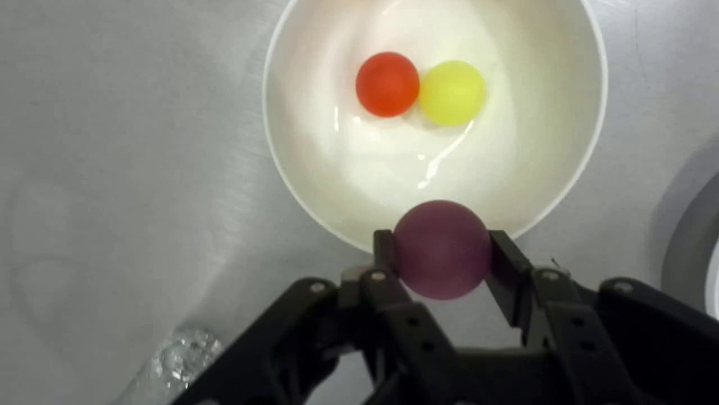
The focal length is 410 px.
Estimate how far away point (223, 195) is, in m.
0.32
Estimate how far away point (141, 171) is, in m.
0.32
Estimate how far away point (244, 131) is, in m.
0.30
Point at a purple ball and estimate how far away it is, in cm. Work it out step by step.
Location: (441, 251)
Opposite edges: (439, 200), (448, 300)
Span in the image = sqrt((448 - 439)^2 + (300 - 200)^2) = 100 px
Real span: about 3.7 cm
Distance = focal length * real span / span in the image = 410 * 3.7 / 100 = 15.2 cm
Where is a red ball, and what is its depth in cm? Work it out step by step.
Location: (388, 84)
Opposite edges: (387, 52), (387, 117)
Span in the image = 117 - 52 = 65 px
Real span: about 3.7 cm
Distance = focal length * real span / span in the image = 410 * 3.7 / 65 = 23.3 cm
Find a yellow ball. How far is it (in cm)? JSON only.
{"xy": [452, 93], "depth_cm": 23.7}
